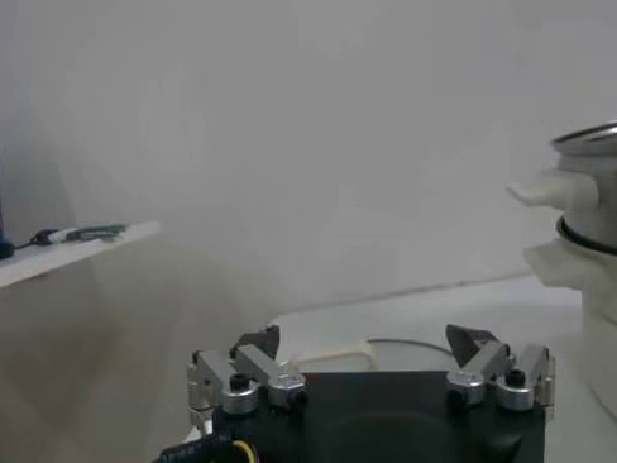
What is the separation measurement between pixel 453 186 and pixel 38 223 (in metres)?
0.76

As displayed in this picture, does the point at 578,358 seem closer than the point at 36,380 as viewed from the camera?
Yes

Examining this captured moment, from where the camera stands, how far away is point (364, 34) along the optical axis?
2.055ft

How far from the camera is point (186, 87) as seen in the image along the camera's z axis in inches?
27.82

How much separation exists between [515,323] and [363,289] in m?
0.26

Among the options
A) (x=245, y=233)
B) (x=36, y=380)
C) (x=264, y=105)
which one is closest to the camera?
(x=264, y=105)

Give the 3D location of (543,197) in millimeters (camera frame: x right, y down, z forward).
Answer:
(157, -22, 265)

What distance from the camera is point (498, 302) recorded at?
1.847 ft

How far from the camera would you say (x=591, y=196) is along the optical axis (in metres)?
0.25

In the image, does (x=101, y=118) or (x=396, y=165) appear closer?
(x=396, y=165)

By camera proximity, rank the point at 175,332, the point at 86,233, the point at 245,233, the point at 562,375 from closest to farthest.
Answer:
the point at 562,375 < the point at 86,233 < the point at 245,233 < the point at 175,332

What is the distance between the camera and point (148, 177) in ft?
2.47

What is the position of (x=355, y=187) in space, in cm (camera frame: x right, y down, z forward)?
(7.8, -7.1, 67.4)

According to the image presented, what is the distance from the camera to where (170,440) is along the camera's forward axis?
84.6 centimetres

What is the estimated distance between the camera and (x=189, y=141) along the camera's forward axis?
2.370 ft

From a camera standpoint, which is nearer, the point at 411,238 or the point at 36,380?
the point at 411,238

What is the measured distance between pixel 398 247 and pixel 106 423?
69.5cm

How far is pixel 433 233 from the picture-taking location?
659mm

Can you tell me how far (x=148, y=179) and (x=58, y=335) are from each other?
380 millimetres

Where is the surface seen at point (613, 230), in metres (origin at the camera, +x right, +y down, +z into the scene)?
(0.191, 0.000, 0.243)

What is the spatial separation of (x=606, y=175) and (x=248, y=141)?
551mm

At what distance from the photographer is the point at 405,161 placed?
64.8 centimetres

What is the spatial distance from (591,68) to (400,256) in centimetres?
39.1
